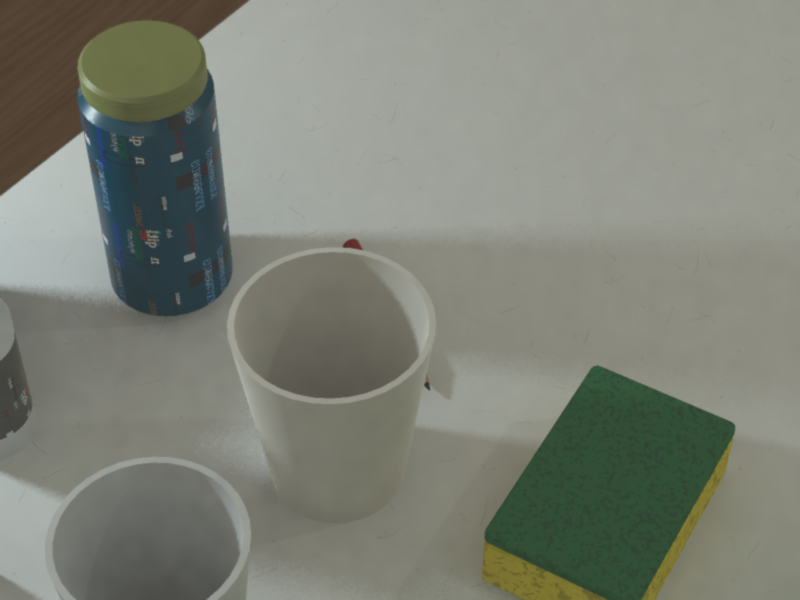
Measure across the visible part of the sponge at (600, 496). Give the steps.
Actual span: about 7.9 cm
Endpoints: (532, 459), (685, 544)
Span in the image = sqrt((685 - 532)^2 + (544 - 459)^2) = 175 px
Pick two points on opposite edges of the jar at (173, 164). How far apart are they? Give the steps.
Actual span: about 6.3 cm
Endpoints: (92, 180), (221, 156)
Span in the image = sqrt((221 - 92)^2 + (180 - 156)^2) = 131 px
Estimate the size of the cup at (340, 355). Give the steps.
Actual span: about 12.6 cm
Endpoints: (307, 250), (387, 502)
Span in the image = sqrt((387 - 307)^2 + (502 - 250)^2) = 264 px
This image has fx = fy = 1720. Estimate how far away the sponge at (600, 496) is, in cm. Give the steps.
Distance = focal length * actual span / span in the image = 1720 * 7.9 / 175 = 77.6 cm
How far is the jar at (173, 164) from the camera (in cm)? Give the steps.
Distance = focal length * actual span / span in the image = 1720 * 6.3 / 131 = 82.7 cm
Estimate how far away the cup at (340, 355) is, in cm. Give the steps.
Distance = focal length * actual span / span in the image = 1720 * 12.6 / 264 = 82.1 cm
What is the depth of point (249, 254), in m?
0.922
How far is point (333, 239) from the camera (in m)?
0.930
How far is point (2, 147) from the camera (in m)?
2.289
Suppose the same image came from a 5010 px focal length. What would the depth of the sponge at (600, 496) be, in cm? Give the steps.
Distance = focal length * actual span / span in the image = 5010 * 7.9 / 175 = 226.2 cm
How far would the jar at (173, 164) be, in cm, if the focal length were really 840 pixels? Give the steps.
Distance = focal length * actual span / span in the image = 840 * 6.3 / 131 = 40.4 cm
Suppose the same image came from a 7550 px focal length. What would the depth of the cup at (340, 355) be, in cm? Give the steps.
Distance = focal length * actual span / span in the image = 7550 * 12.6 / 264 = 360.3 cm
